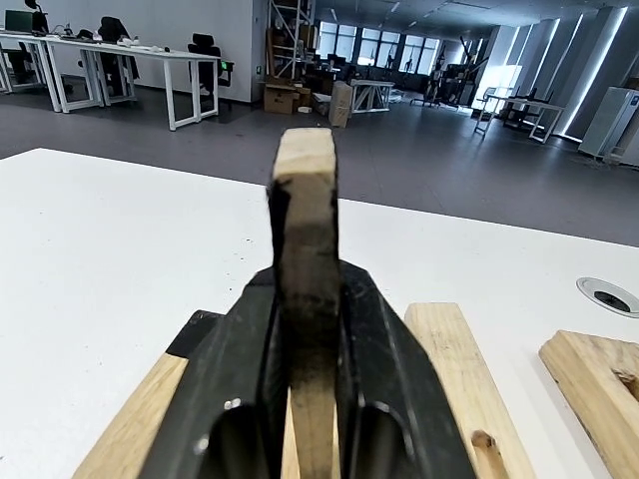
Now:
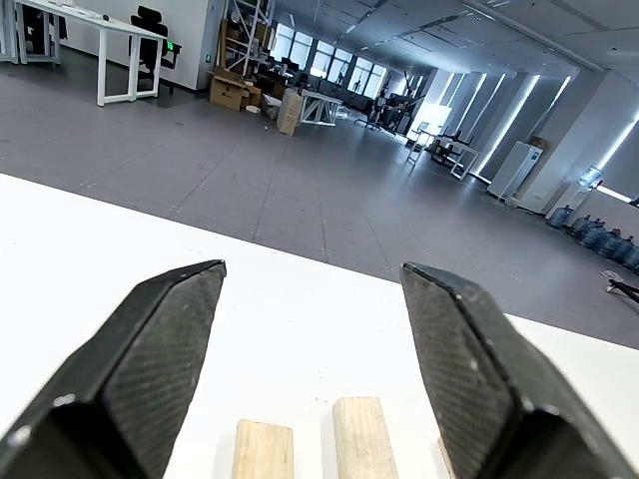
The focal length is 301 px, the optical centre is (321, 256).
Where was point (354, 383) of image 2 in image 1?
[427, 297]
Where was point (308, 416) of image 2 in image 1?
hidden
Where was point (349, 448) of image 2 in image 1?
[424, 344]
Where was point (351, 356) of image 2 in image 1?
[421, 274]
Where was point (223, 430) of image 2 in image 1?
hidden
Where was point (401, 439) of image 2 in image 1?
[494, 351]
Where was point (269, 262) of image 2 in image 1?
hidden
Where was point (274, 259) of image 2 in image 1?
hidden
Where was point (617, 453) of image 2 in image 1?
on the gripper
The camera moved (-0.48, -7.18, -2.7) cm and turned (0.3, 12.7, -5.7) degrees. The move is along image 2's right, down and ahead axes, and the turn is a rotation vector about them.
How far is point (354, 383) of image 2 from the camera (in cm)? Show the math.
Same point in image 1: (427, 297)
Lens distortion: small
Corrected for the turn = (427, 297) rotated by (-0.3, -12.7, 5.7) degrees = (352, 303)
Parallax in y = 303 - 383 = -80 px
Pixels from centre = 303 - 256 = 47 px
Depth = (focal length × move down - pixels from centre × move ahead) / parallax = (301 × (-7.18) - 47 × (-2.7)) / (-80) = (-2161.18 - (-126.9)) / (-80) = -2034.28 / (-80) = 25.4 cm
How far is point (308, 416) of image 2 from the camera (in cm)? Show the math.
Same point in image 1: hidden, so can't triangulate
Depth by eye ≈ 21.9 cm
